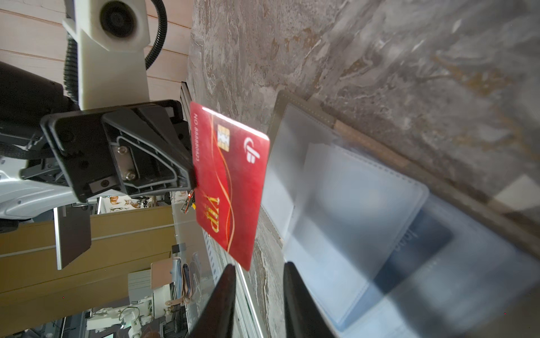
Zoomed in at the top of this image and scrolling down, which of the red vip card @ (230, 182) or the darker card @ (415, 248) comes into view first? the red vip card
To move the view from the red vip card @ (230, 182) over to the darker card @ (415, 248), should the camera pan right or left? right
If the darker card @ (415, 248) and the red vip card @ (230, 182) exchange spots in this image, where does the red vip card @ (230, 182) sit relative to the darker card @ (415, 248), left or right? right
